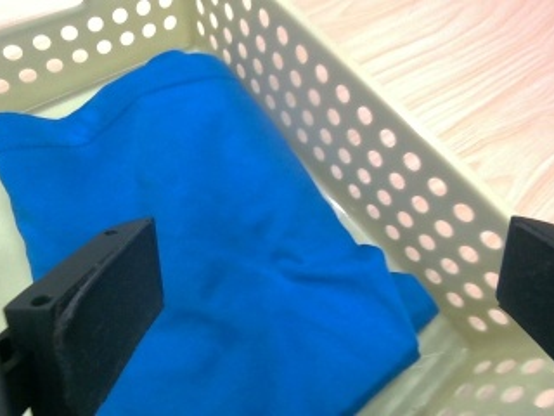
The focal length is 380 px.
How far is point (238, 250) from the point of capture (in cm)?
18.8

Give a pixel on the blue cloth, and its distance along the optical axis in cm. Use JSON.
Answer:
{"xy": [210, 260], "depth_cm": 17.7}

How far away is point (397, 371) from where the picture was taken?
16.4cm

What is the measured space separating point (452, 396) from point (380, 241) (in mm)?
82

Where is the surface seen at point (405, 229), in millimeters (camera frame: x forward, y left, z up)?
(186, -65, -11)

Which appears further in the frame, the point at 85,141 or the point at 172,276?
the point at 85,141

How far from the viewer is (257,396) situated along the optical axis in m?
0.155

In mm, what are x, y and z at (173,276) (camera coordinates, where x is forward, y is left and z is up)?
(173, 47, -31)

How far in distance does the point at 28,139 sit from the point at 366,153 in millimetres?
169

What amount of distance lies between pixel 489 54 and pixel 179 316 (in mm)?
312

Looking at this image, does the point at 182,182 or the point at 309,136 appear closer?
the point at 182,182

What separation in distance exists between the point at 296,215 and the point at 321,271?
33mm

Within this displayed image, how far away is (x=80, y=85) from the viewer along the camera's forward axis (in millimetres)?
237

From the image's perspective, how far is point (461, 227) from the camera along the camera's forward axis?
157 millimetres

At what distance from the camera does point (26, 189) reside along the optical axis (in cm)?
18.2

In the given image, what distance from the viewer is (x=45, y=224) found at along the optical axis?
18.0 centimetres

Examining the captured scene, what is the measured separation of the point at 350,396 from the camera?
158mm

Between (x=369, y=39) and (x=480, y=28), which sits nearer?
(x=369, y=39)
